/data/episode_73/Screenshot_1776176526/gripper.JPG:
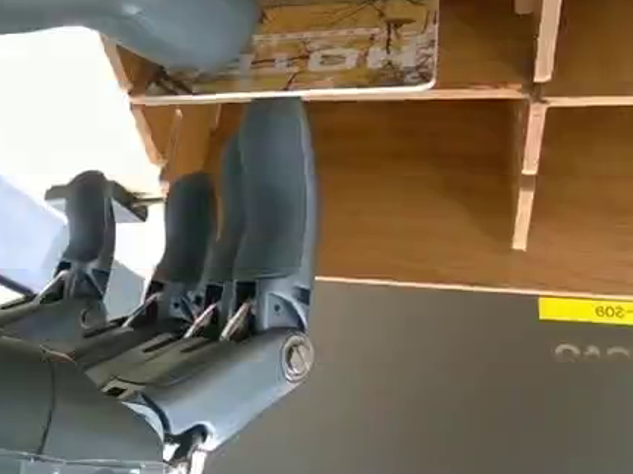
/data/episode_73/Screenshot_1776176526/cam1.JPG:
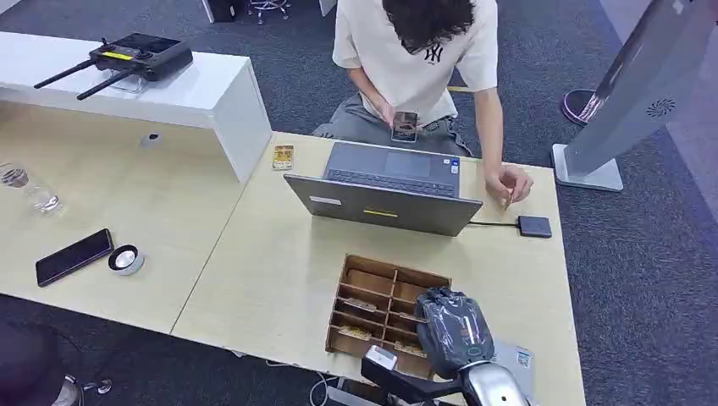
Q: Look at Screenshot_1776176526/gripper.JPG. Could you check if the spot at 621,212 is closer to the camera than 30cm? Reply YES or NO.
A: YES
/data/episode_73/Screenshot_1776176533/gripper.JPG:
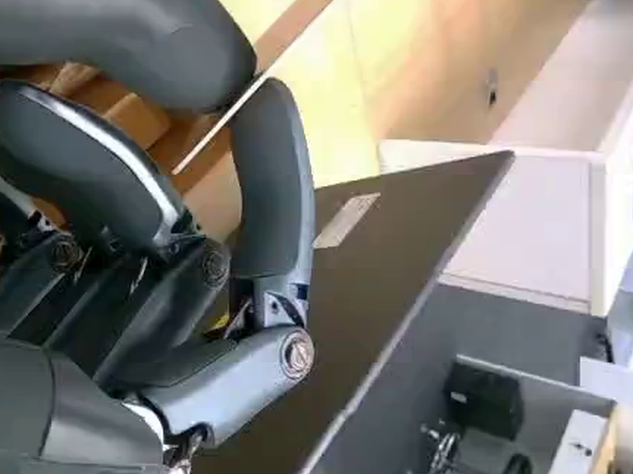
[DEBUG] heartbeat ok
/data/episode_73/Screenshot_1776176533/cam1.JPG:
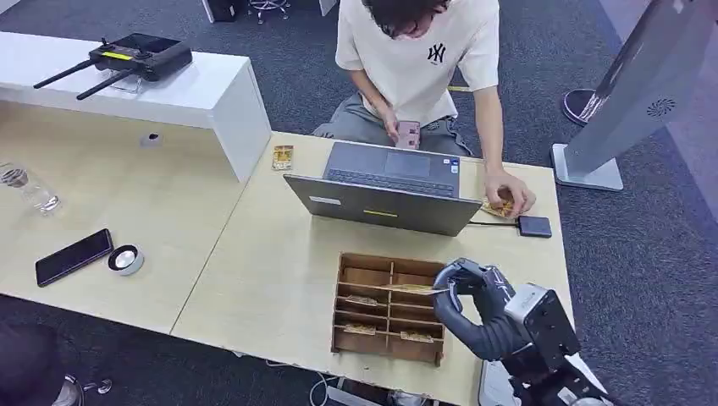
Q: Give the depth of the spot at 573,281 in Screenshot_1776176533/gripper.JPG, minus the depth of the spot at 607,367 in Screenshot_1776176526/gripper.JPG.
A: 45.9cm
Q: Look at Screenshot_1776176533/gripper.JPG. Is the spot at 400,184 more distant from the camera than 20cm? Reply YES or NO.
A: YES
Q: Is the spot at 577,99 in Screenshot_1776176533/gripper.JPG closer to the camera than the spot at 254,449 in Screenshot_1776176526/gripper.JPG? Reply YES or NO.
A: NO
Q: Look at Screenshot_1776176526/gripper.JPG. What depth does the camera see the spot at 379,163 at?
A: 21.0cm
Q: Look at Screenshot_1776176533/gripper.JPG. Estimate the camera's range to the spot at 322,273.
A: 41.3cm
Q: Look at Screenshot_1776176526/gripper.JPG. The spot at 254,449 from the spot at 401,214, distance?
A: 14.5cm
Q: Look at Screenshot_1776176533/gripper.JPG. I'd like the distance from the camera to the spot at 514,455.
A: 294.6cm
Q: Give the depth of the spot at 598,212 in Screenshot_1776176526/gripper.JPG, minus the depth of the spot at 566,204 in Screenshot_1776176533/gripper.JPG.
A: -49.9cm
